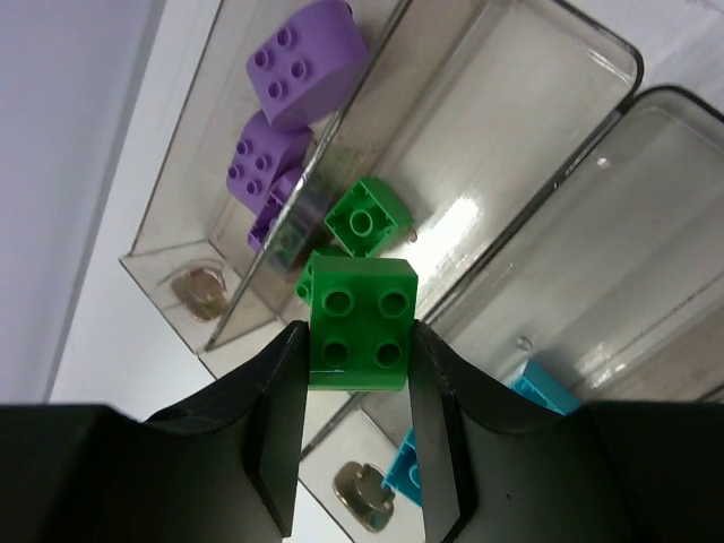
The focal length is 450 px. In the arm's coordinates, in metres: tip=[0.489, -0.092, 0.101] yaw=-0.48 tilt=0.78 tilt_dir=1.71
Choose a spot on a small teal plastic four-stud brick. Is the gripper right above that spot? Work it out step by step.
Small teal plastic four-stud brick: pixel (534, 385)
Going straight down, the gripper lands at: (358, 332)
Offset right in the picture ≈ 0.047 m
Offset up in the picture ≈ -0.041 m
Picture right, in the arm's axes = (cos(yaw), sin(yaw)) = (cos(-0.48), sin(-0.48)) = (0.887, -0.462)
Picture up, in the arm's axes = (-sin(yaw), cos(yaw)) = (0.462, 0.887)
Move = offset right × picture right + offset up × picture up = 0.047 × (0.887, -0.462) + (-0.041) × (0.462, 0.887) = (0.023, -0.058) m
New position = tip + move = (0.489, -0.092) + (0.023, -0.058) = (0.512, -0.150) m
Distance to move = √(0.023² + (-0.058)²) = 0.062 m
Lined up (within 0.02 m)? 0.062 ≥ 0.02, so no
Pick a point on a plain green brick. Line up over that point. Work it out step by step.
Plain green brick: pixel (302, 289)
Going straight down, the gripper lands at: (358, 332)
Offset right in the picture ≈ -0.081 m
Offset up in the picture ≈ -0.015 m, after correcting for the viewing angle (in raw pixels, the point is above the landing spot)
Picture right, in the arm's axes = (cos(yaw), sin(yaw)) = (cos(-0.48), sin(-0.48)) = (0.887, -0.462)
Picture up, in the arm's axes = (-sin(yaw), cos(yaw)) = (0.462, 0.887)
Move = offset right × picture right + offset up × picture up = -0.081 × (0.887, -0.462) + (-0.015) × (0.462, 0.887) = (-0.079, 0.024) m
New position = tip + move = (0.489, -0.092) + (-0.079, 0.024) = (0.410, -0.068) m
Distance to move = √((-0.079)² + 0.024²) = 0.083 m
Lined up already (within 0.02 m)? 0.083 ≥ 0.02, so no
